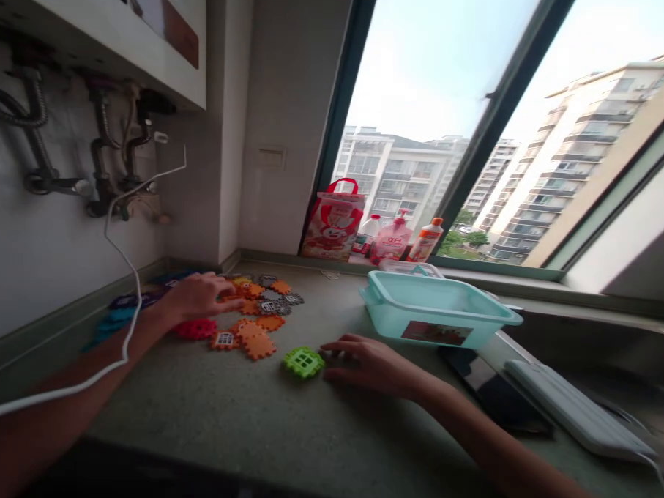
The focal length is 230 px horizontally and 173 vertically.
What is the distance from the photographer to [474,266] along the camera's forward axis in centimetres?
98.2

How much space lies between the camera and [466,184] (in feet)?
2.77

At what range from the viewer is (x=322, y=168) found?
75.7 centimetres

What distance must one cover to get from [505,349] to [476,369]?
4.08 inches

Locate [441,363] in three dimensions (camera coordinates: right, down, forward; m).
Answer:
(0.187, 0.271, 0.479)

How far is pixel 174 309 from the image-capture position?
310 millimetres

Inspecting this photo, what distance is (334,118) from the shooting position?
687 millimetres

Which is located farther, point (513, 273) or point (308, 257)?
point (513, 273)

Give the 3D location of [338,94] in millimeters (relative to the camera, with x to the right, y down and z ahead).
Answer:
(15, -580, 655)

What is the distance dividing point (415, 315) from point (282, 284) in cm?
32.0

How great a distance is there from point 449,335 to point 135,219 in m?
0.74

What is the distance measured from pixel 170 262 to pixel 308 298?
1.393 ft

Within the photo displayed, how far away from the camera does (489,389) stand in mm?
448

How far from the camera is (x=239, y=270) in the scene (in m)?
0.68

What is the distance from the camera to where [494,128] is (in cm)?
75.6

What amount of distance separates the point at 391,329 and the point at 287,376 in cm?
24.2

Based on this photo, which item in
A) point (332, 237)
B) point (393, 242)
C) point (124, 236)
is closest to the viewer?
point (124, 236)

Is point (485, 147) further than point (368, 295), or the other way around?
point (485, 147)

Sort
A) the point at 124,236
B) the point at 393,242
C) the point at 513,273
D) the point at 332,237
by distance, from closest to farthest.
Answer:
the point at 124,236, the point at 332,237, the point at 393,242, the point at 513,273

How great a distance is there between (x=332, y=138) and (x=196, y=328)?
778 mm

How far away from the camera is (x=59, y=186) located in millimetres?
233

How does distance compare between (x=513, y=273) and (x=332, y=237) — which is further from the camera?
(x=513, y=273)

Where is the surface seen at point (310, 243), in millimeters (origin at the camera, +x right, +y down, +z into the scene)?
(-73, -25, 756)
